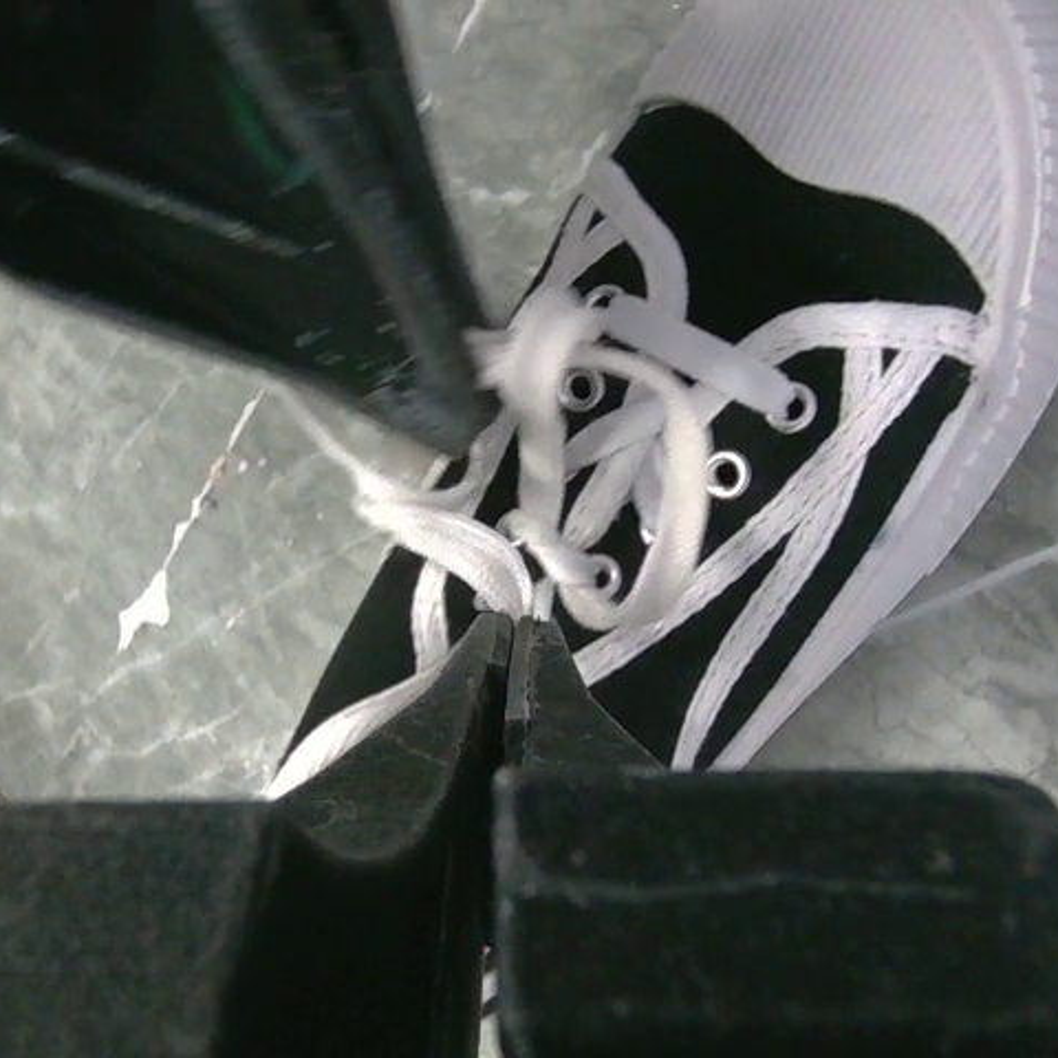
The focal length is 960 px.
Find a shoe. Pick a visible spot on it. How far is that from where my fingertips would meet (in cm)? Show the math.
Where the fingertips would meet: pixel (520, 645), depth ~ 14.9 cm
Shoe: pixel (783, 347), depth ~ 16.3 cm
Ahead = object depth - fingertip depth = 16.3 - 14.9 = 1.4 cm
Right of the fingertips ~ 4.4 cm
Down from the fingertips ~ -4.9 cm
Total distance = sqrt(ahead**2 + right**2 + down**2) = sqrt(1.4**2 + 4.4**2 + (-4.9)**2) = 6.7 cm
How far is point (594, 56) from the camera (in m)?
0.228
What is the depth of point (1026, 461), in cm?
18.4
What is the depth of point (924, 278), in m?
0.155
